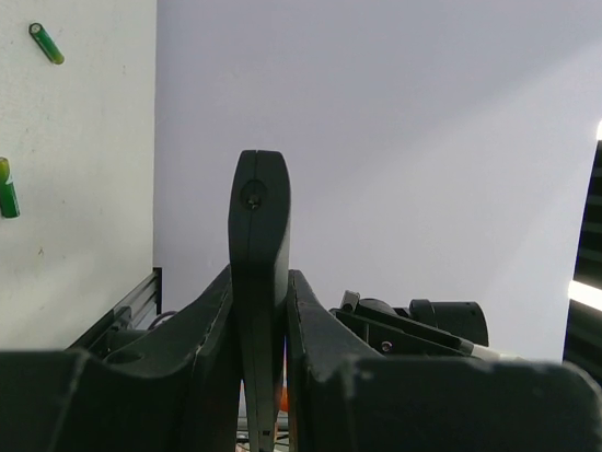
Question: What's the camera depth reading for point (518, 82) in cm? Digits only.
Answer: 85.7

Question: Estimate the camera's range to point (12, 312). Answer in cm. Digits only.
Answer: 31.5

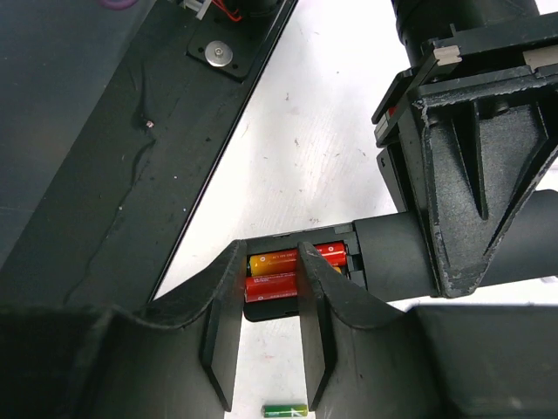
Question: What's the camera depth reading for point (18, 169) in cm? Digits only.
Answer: 32.6

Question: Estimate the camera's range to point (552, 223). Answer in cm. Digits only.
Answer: 14.7

